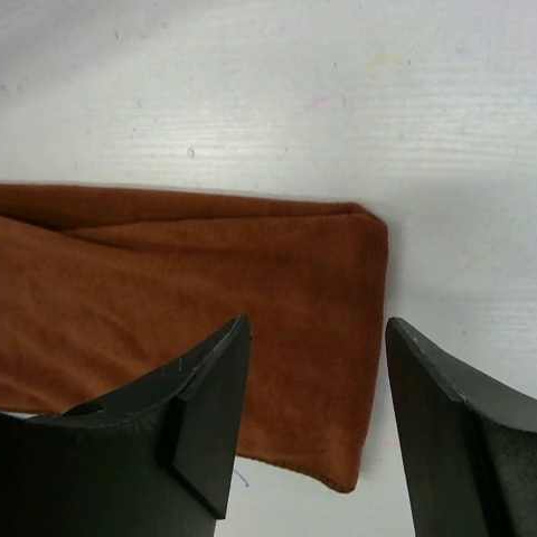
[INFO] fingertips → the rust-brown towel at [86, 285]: 176 mm
